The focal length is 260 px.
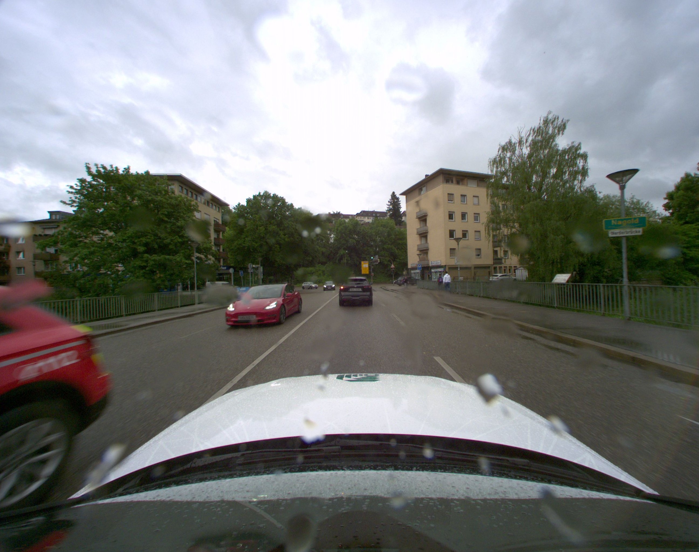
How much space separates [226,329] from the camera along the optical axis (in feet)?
27.0

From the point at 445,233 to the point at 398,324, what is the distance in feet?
116

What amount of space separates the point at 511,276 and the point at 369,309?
118 feet

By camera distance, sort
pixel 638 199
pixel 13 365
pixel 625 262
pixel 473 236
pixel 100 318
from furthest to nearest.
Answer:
1. pixel 473 236
2. pixel 625 262
3. pixel 638 199
4. pixel 100 318
5. pixel 13 365

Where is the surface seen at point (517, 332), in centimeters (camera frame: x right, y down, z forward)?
(430, 151, 690)

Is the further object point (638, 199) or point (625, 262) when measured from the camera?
point (625, 262)

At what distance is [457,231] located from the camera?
41.0 meters

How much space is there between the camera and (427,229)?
44263 mm

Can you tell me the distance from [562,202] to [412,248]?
25.6m

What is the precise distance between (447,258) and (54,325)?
41.9m

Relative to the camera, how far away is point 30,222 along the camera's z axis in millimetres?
43048

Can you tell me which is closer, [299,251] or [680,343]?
[680,343]

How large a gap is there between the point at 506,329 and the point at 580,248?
2439 cm

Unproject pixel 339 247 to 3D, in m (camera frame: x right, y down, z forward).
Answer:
(-4.51, -7.91, 79.05)

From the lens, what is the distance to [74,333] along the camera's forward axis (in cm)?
213

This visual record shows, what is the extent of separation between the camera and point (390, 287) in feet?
138

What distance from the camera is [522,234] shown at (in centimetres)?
2880

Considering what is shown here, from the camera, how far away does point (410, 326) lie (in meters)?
7.72

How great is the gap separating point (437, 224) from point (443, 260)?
5.94 metres

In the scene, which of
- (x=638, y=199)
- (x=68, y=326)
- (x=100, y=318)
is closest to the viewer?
(x=68, y=326)

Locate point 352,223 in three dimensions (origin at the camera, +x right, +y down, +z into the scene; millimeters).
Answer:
(-520, -15335, 79861)

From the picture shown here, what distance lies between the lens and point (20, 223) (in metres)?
49.6
